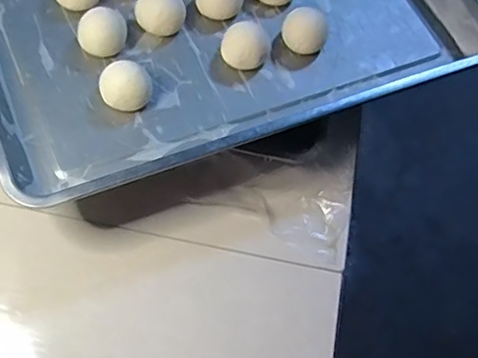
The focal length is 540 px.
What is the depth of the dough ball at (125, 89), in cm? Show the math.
Endpoints: (125, 59), (125, 113)
True size: about 6.0 cm
Size in pixels = 113 - 59 = 54 px
Distance from the camera = focal length * true size / size in pixels = 540 * 6.0 / 54 = 60.0 cm
